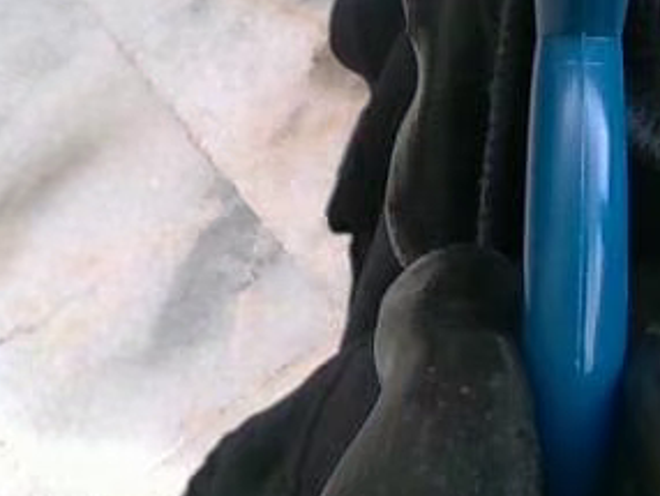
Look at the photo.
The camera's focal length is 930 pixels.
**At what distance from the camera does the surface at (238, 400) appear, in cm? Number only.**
89.1

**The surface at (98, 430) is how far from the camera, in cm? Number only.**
86.5

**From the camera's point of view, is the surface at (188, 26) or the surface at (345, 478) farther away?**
surface at (188, 26)

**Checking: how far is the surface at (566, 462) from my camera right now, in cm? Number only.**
7.1

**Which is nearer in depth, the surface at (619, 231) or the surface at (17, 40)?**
surface at (619, 231)

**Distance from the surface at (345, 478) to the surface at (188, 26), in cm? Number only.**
108.4

